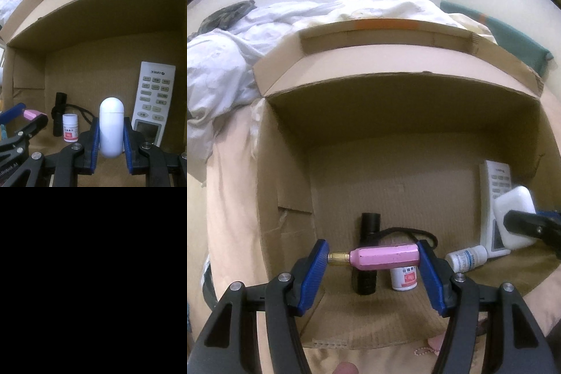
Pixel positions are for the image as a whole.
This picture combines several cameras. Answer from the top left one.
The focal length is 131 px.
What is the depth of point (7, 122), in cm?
15.6
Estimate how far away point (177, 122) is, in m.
0.153
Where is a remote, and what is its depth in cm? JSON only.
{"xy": [153, 99], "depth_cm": 15.4}
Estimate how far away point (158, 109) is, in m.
0.151
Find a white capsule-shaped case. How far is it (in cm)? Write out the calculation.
Pixel: (111, 129)
Edge pixels: (99, 127), (123, 127)
Size in the image = 123 - 99 = 24 px
Physical size ≈ 2.0 cm
Distance = focal length × physical size / size in the image = 131 × 2.0 / 24 = 10.9 cm
